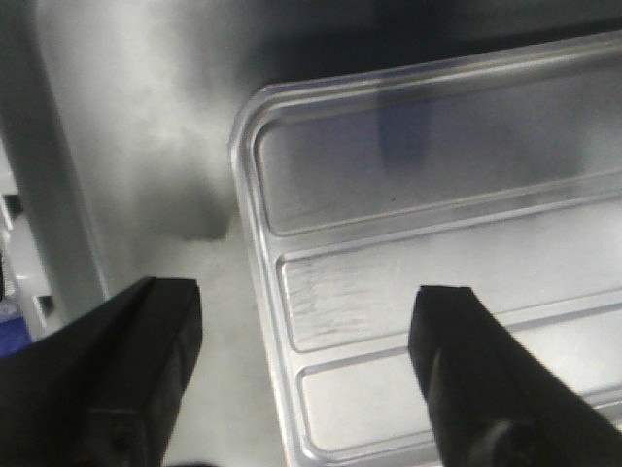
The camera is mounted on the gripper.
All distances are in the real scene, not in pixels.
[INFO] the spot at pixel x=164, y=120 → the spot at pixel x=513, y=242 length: 118 millimeters
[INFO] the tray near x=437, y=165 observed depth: 148 millimeters
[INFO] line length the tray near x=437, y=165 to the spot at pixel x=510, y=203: 28 millimeters
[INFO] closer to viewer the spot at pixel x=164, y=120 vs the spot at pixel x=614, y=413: The spot at pixel x=164, y=120
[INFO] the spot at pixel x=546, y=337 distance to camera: 169 millimeters
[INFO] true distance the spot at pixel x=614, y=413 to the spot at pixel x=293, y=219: 137 millimeters
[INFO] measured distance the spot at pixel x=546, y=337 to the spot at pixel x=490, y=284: 30 millimeters
